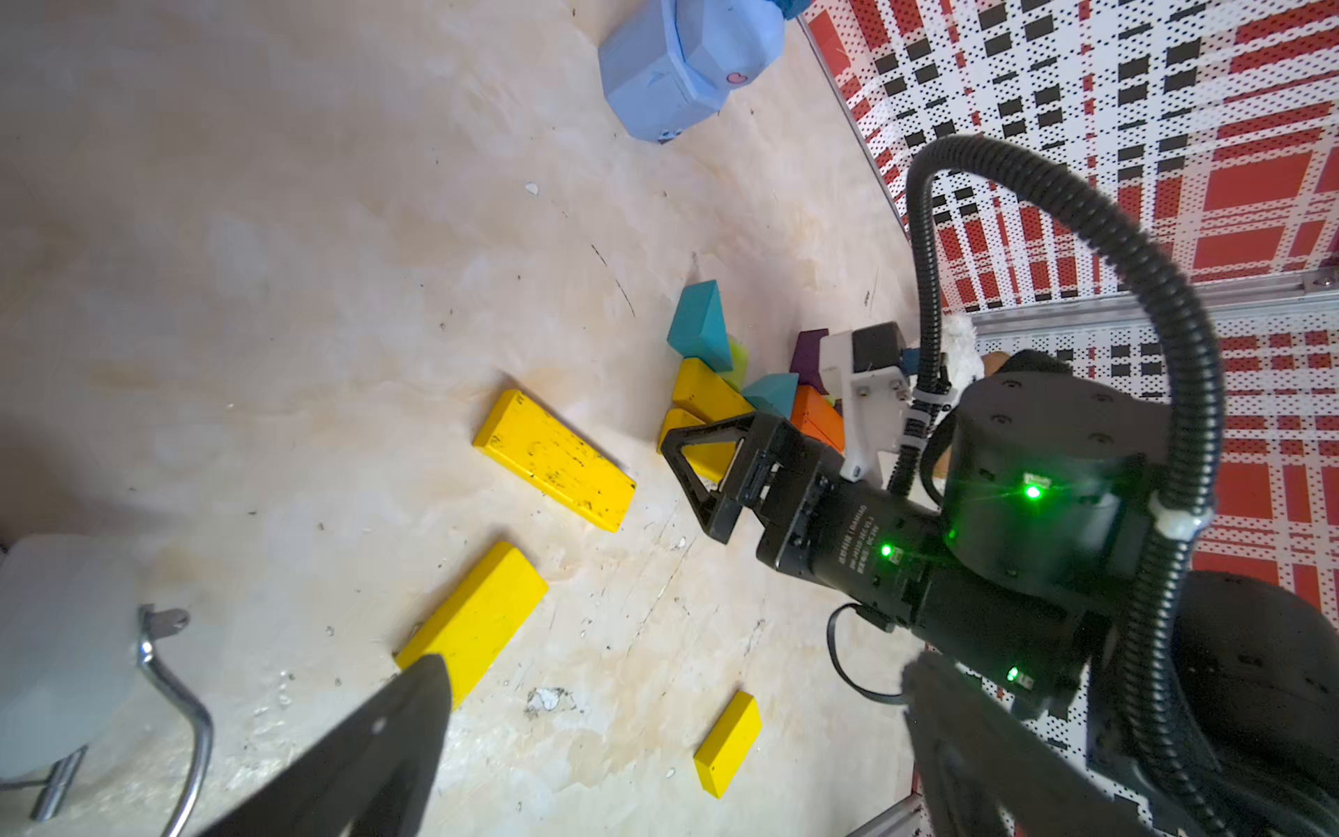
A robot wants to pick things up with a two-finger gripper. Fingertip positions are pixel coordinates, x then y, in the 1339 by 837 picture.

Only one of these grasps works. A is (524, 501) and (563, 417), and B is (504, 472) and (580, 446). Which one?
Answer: A

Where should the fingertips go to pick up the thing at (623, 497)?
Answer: [[532, 515], [580, 422]]

